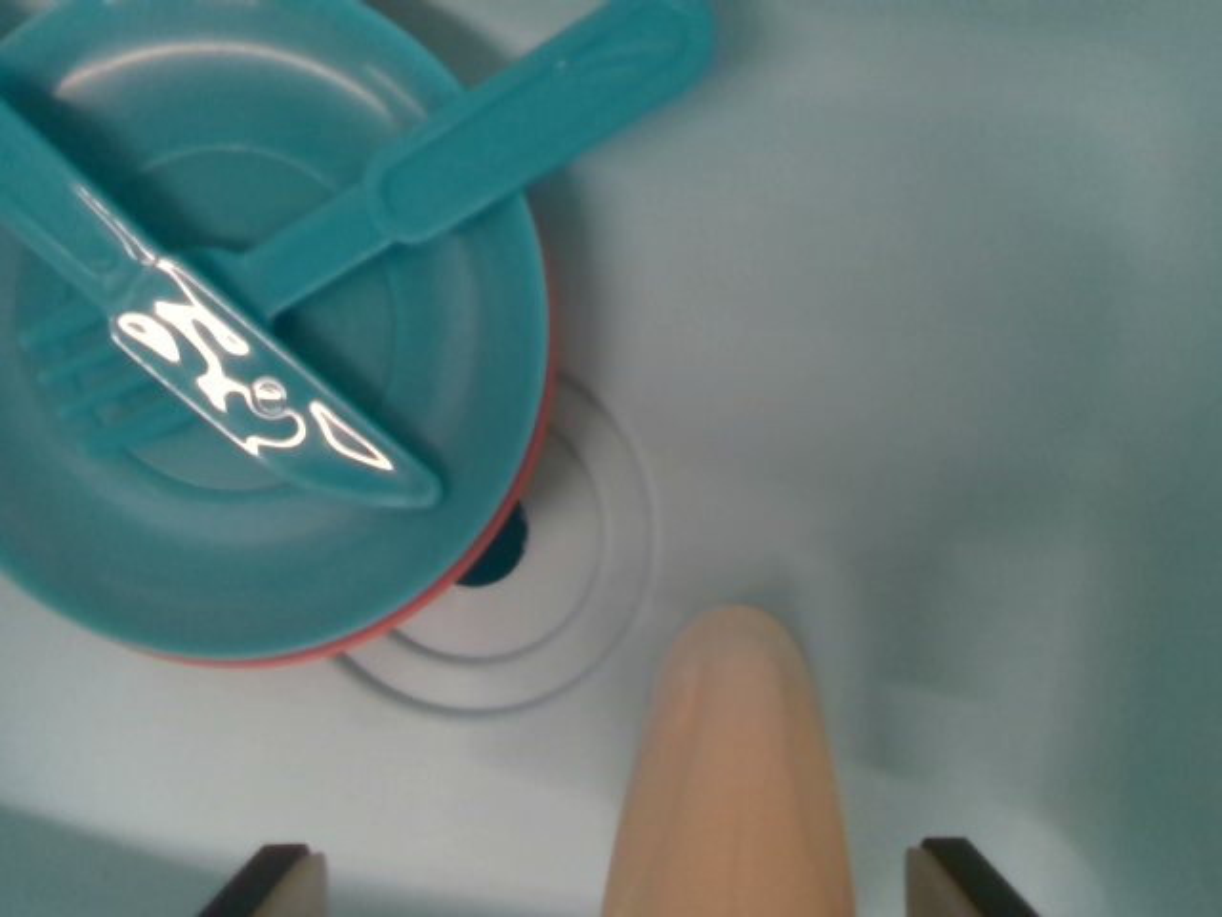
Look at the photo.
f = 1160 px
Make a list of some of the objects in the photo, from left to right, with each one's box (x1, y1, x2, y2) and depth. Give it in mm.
1. teal plate: [0, 0, 554, 663], 169 mm
2. teal plastic knife: [0, 101, 443, 510], 167 mm
3. teal plastic fork: [21, 0, 714, 453], 153 mm

